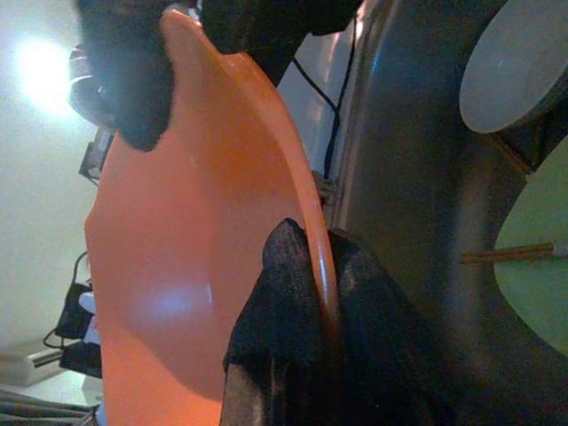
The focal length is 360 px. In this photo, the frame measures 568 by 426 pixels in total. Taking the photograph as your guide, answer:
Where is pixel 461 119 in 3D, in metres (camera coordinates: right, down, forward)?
(0.242, -0.135, 0.492)

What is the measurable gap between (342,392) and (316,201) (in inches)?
1.46

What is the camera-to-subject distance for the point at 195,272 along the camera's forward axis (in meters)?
0.203

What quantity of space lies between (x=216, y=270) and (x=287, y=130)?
0.126 m

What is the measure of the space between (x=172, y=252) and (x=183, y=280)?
1.8 cm

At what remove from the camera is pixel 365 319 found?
0.207ft

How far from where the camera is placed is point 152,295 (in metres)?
0.218

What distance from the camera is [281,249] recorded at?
0.076 m

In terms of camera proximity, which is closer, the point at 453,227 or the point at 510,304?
the point at 510,304

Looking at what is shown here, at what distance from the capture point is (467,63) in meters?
0.482

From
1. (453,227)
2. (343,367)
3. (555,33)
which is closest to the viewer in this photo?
(343,367)

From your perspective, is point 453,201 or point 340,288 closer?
point 340,288

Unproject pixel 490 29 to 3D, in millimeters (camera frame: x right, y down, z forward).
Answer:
(252, -232, 438)

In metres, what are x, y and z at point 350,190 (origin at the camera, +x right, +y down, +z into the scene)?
(0.088, -0.036, 0.497)

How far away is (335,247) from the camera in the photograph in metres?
0.077

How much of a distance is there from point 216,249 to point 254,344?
0.417 ft

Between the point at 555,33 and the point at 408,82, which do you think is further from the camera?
the point at 408,82

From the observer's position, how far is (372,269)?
7.0 cm

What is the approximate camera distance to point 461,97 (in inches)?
18.30

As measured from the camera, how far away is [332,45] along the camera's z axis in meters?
0.629

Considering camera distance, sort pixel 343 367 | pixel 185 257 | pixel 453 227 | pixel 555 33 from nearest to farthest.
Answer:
pixel 343 367
pixel 185 257
pixel 555 33
pixel 453 227

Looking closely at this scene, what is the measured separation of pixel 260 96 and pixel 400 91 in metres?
0.481

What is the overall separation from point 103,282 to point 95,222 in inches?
1.50
